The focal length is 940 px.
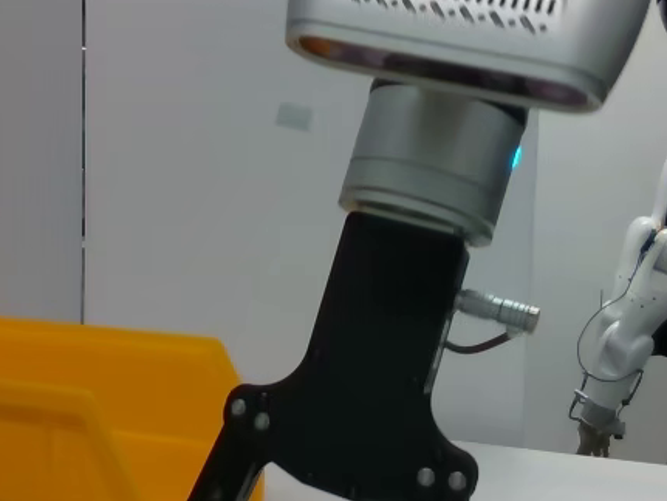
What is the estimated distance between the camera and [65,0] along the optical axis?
0.823 meters

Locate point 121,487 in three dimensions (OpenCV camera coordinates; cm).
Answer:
(-9.3, 10.5, 41.1)

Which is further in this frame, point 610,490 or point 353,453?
point 610,490

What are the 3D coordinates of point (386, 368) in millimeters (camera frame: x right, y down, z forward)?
(18, 40, 321)

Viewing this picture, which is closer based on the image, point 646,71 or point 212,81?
point 212,81

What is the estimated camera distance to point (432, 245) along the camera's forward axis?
1.053ft

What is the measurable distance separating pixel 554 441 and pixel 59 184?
1.687 meters

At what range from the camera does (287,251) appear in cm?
83.5

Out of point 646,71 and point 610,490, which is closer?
point 610,490

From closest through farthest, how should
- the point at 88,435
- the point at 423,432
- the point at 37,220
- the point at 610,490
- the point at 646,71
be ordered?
1. the point at 423,432
2. the point at 88,435
3. the point at 610,490
4. the point at 37,220
5. the point at 646,71

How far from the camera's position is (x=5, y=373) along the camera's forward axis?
575 millimetres

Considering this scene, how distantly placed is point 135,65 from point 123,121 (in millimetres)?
52

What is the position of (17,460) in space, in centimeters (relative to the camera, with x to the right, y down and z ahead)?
(-14.6, 9.7, 42.9)

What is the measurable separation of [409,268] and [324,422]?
6.1 centimetres

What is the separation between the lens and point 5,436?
1.408 ft

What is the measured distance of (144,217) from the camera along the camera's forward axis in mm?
858

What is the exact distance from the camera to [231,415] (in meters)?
0.335

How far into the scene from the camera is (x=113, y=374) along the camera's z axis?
0.555 m

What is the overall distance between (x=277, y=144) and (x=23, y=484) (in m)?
0.456

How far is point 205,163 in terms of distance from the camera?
84.2cm

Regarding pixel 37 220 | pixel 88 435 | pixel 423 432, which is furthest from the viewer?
pixel 37 220

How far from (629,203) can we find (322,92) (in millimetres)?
1490

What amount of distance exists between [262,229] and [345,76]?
15.2cm
